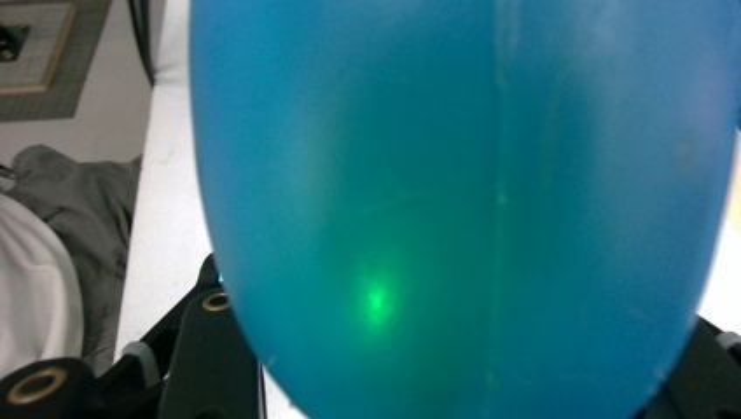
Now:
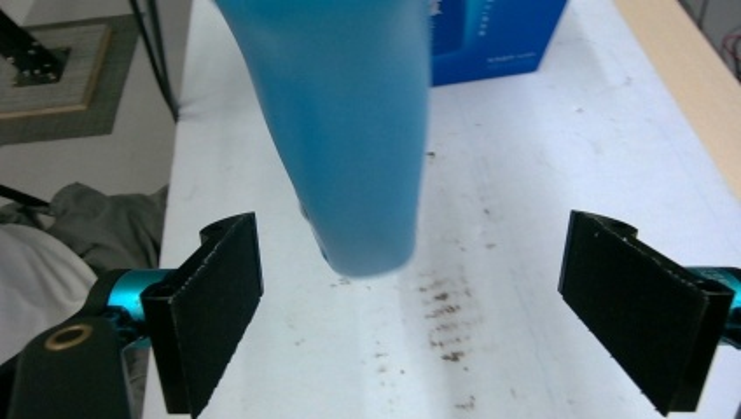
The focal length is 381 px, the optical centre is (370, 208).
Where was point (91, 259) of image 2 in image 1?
[57, 223]
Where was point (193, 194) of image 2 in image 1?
[169, 159]
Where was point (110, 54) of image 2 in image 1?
[75, 36]
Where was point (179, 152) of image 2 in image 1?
[155, 117]
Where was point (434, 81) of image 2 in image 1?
hidden
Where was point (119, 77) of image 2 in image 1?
[84, 60]
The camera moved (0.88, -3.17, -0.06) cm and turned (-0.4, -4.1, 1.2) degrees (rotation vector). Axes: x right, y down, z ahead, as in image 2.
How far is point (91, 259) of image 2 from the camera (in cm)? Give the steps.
Match in image 1: (57, 223)
Lens distortion: small
Corrected for the turn = (57, 223) rotated by (0.4, 4.1, -1.2) degrees = (101, 226)
Disparity in y = 226 − 259 = -33 px
Pixels from centre = 226 − 208 = 18 px
Depth = (focal length × move down − pixels from centre × move ahead) ÷ disparity = (381 × (-3.17) − 18 × (-0.06)) ÷ (-33) = (-1207.77 − (-1.08)) ÷ (-33) = -1206.69 ÷ (-33) = 36.6 cm
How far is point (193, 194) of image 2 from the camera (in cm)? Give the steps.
Match in image 1: (169, 159)
Lens distortion: small
Corrected for the turn = (169, 159) rotated by (0.4, 4.1, -1.2) degrees = (202, 162)
Disparity in y = 162 − 194 = -32 px
Pixels from centre = 162 − 208 = -46 px
Depth = (focal length × move down − pixels from centre × move ahead) ÷ disparity = (381 × (-3.17) − (-46) × (-0.06)) ÷ (-32) = (-1207.77 − 2.76) ÷ (-32) = -1210.53 ÷ (-32) = 37.8 cm
